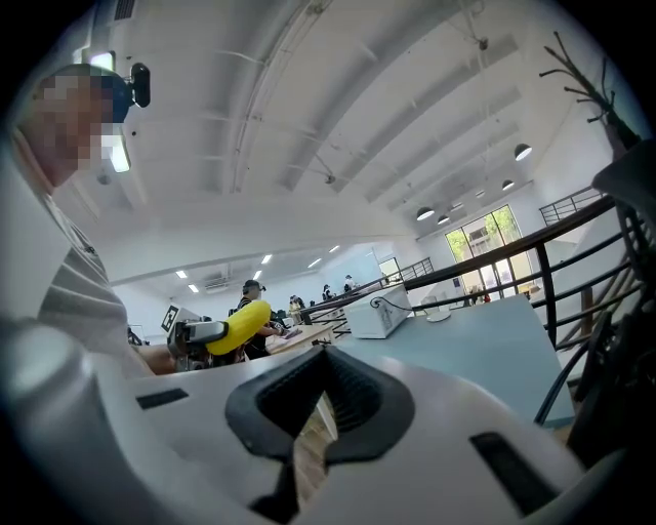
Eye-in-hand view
the spot at pixel 383,210 z-depth (feet): 16.9
the spot at pixel 273,185 z-depth (feet): 9.7
the spot at pixel 349,338 z-depth (feet): 3.5
the spot at pixel 253,210 z-depth (feet): 8.5
the spot at pixel 262,238 z-depth (feet): 8.3
the spot at pixel 269,237 z-depth (feet): 8.6
